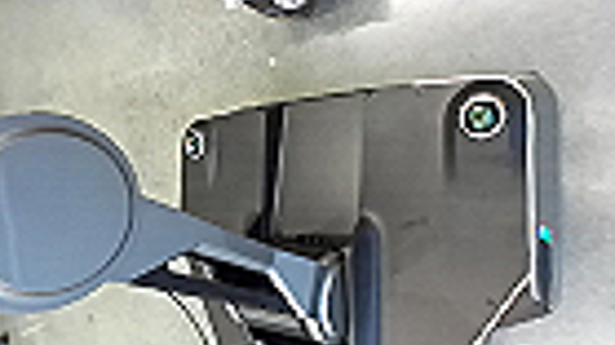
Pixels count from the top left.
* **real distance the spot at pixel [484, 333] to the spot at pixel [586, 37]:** 52.3 centimetres
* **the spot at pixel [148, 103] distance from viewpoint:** 133.8 centimetres
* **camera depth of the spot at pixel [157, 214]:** 36.1 centimetres
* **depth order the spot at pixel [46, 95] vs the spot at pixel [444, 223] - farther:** The spot at pixel [46, 95]
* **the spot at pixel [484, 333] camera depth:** 46.7 centimetres
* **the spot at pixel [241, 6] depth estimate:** 107.0 centimetres
